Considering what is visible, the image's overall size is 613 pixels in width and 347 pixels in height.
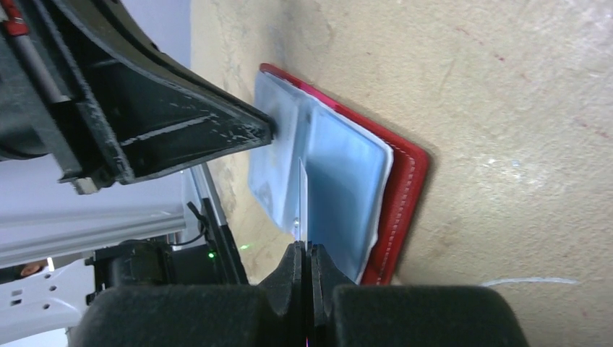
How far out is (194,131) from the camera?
179mm

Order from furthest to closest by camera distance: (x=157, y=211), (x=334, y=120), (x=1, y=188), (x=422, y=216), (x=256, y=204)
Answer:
(x=157, y=211), (x=1, y=188), (x=256, y=204), (x=334, y=120), (x=422, y=216)

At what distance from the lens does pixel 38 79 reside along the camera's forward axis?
140mm

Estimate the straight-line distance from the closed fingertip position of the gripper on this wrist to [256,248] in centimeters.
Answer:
18.3

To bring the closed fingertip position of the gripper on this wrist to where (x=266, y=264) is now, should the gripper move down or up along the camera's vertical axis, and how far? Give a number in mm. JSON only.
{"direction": "down", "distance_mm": 56}

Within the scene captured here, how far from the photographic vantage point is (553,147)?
0.079 meters

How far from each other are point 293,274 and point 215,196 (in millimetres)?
384

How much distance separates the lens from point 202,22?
0.383 meters

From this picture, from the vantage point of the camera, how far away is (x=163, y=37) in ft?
1.493

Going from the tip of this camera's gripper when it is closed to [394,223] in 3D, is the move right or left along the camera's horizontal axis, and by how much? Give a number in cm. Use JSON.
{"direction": "right", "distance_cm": 3.5}

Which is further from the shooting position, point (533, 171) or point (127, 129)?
point (127, 129)

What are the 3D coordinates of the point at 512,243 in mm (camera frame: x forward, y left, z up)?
(91, -59, -19)

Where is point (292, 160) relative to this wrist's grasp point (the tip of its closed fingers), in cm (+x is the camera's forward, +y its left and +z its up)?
(3.6, 1.0, 3.6)

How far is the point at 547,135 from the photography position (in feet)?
0.261

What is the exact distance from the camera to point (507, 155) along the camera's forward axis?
8.9cm

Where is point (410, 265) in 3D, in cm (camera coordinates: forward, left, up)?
(12.9, -4.1, -3.6)

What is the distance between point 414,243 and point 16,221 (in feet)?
2.532

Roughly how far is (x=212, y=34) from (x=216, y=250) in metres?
0.272

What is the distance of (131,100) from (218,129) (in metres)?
0.046

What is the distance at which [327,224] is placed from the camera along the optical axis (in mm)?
164

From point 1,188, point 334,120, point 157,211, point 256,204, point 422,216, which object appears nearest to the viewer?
point 422,216

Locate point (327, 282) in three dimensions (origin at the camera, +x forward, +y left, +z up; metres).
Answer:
(0.089, -0.004, -0.029)

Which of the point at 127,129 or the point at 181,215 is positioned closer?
the point at 127,129

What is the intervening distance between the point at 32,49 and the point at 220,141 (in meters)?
0.090

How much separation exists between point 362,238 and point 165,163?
0.397ft

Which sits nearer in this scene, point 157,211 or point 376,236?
point 376,236

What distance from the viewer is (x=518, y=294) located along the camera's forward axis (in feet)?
0.301
